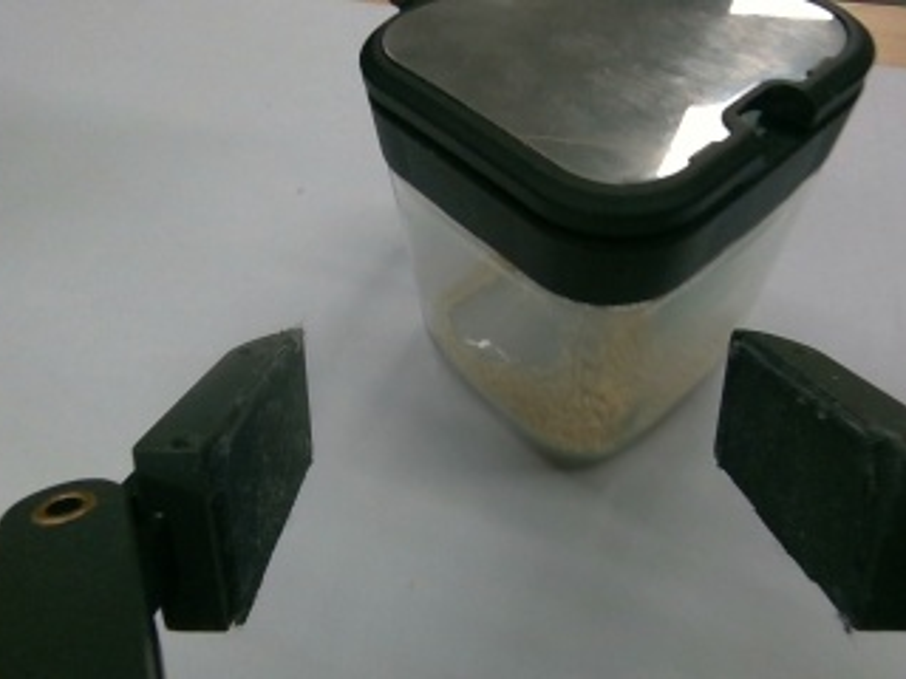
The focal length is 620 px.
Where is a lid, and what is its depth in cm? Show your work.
Pixel: (581, 94)
Opposite edges: (406, 118), (825, 118)
Size in pixels = 825 - 406 = 419 px
Real size ≈ 6.9 cm
Distance = focal length * real size / size in pixels = 620 * 6.9 / 419 = 10.2 cm
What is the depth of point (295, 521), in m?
0.154
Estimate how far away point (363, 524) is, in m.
0.152
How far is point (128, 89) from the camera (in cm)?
27.5
